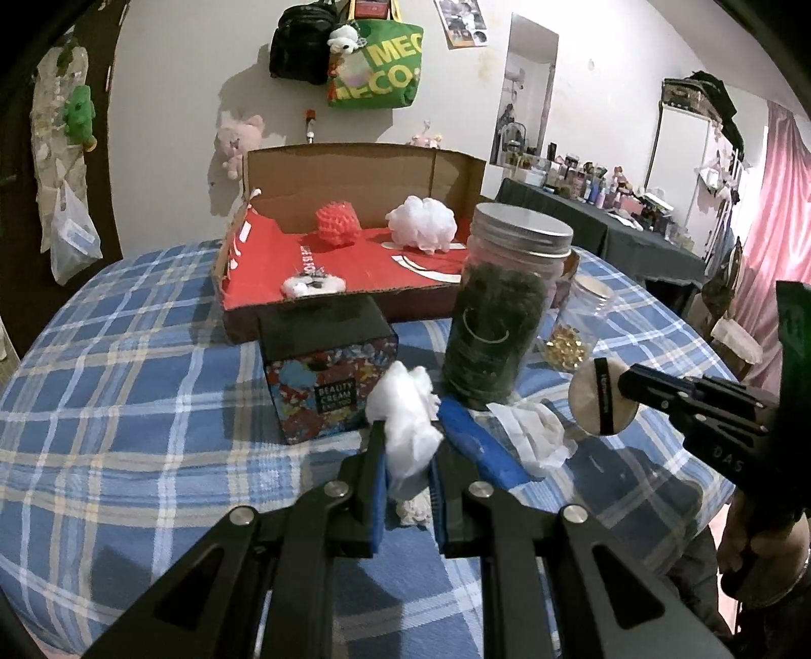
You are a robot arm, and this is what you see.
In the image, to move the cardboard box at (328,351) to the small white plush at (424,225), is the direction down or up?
Up
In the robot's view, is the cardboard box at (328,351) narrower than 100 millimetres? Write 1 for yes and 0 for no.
1
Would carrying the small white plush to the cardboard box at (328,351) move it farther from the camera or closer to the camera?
Closer
